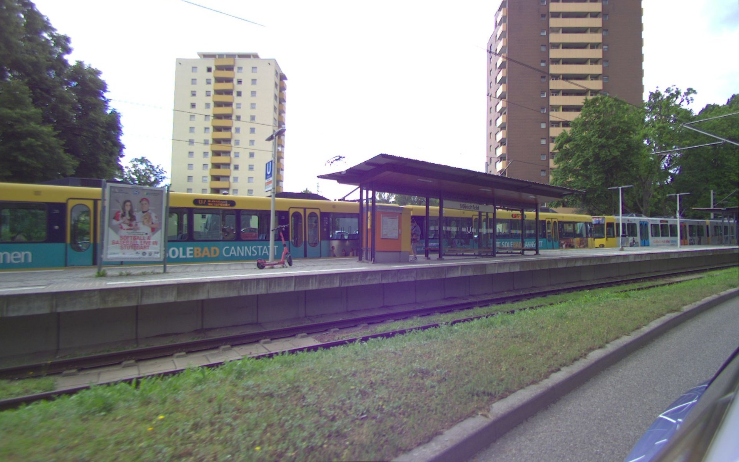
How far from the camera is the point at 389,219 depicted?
44.7 ft

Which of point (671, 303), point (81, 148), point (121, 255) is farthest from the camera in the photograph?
point (81, 148)

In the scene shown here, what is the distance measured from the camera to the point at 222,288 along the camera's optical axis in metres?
7.76

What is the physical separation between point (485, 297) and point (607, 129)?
1464 inches

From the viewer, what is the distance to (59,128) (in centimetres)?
1812

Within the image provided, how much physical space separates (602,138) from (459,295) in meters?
35.4

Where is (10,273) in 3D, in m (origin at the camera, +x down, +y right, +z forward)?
(1.18, -9.31, 10.03)

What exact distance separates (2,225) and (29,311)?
9.56m

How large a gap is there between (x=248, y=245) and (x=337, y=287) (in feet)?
20.2

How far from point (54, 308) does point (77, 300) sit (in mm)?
320

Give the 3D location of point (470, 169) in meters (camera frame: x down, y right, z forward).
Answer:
(-1.93, 3.71, 13.43)

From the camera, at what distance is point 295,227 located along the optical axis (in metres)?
16.8

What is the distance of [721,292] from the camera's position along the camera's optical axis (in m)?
8.43

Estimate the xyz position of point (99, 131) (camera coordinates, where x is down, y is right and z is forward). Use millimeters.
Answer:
(-4639, -13370, 19274)

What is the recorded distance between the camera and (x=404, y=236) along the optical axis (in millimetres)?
14080

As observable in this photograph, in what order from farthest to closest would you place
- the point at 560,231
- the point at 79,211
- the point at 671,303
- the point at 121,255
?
1. the point at 560,231
2. the point at 79,211
3. the point at 121,255
4. the point at 671,303

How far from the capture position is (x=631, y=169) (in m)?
40.0

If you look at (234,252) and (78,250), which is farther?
(234,252)

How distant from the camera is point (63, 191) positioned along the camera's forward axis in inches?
462

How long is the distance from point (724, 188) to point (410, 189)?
63015 millimetres

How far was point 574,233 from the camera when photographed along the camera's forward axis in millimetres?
27632

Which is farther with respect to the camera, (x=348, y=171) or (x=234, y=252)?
(x=234, y=252)

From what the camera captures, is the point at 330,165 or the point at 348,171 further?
the point at 330,165
